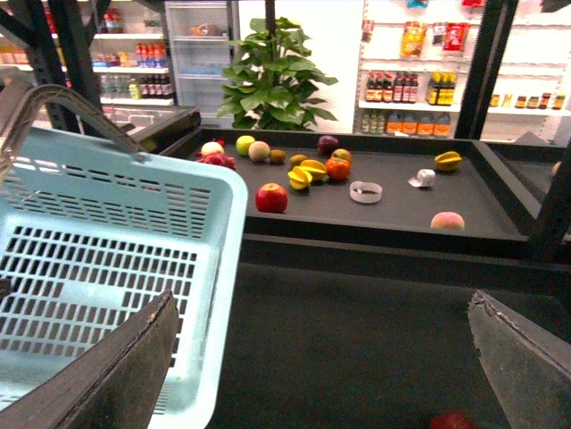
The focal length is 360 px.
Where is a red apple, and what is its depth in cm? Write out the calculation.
Pixel: (272, 197)
Opposite edges: (255, 197), (287, 197)
Size in the image = 287 - 255 = 32 px
True size ≈ 9.0 cm
Distance = focal length * true size / size in the image = 360 * 9.0 / 32 = 101.2 cm
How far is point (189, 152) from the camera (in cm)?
139.1
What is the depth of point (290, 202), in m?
1.065
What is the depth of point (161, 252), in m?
0.565
